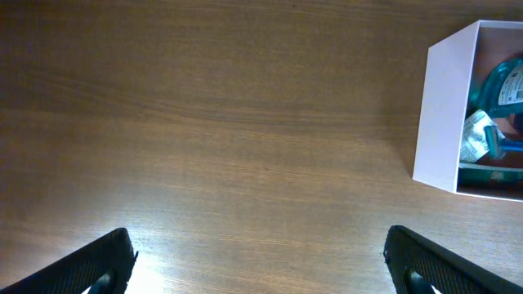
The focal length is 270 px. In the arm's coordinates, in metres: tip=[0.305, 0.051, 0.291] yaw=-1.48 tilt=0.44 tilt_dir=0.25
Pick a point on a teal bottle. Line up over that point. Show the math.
Teal bottle: pixel (496, 97)
Spot straight below the gripper: (276, 165)
Error right in the picture ≈ 0.283 m
Error up in the picture ≈ 0.096 m
Picture right, in the arm's axes = (cos(yaw), sin(yaw)) = (cos(-1.48), sin(-1.48)) = (0.091, -0.996)
Picture up, in the arm's axes = (-sin(yaw), cos(yaw)) = (0.996, 0.091)
Move = error right × picture right + error up × picture up = 0.283 × (0.091, -0.996) + 0.096 × (0.996, 0.091) = (0.121, -0.273) m
New position = tip + move = (0.305, 0.051) + (0.121, -0.273) = (0.426, -0.222) m
Length of the move = √(0.121² + (-0.273)²) = 0.299 m
Lined up already (within 0.02 m)? 0.299 ≥ 0.02, so no
